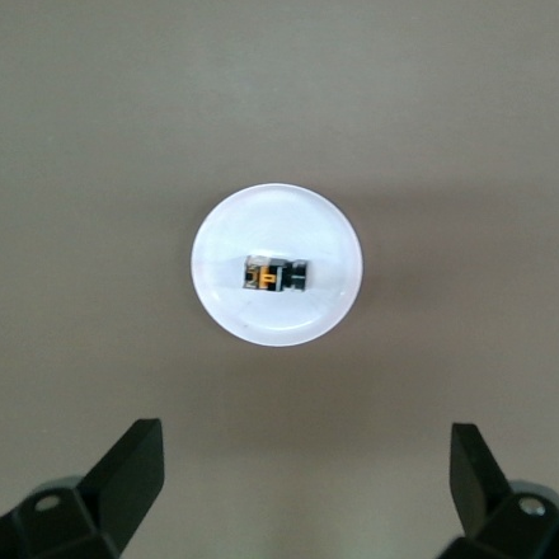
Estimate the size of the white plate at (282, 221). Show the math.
Physical size ≈ 18.6 cm
Edges: (192, 265), (362, 265)
Apparent size = 362 - 192 = 170 px
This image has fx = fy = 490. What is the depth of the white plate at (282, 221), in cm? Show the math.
Distance from the camera = focal length × physical size / apparent size = 490 × 18.6 / 170 = 53.6 cm
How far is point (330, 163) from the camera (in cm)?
53.2
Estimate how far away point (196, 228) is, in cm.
54.1
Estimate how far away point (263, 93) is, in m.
0.511
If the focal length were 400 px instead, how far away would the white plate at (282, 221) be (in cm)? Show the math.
Distance from the camera = focal length × physical size / apparent size = 400 × 18.6 / 170 = 43.8 cm
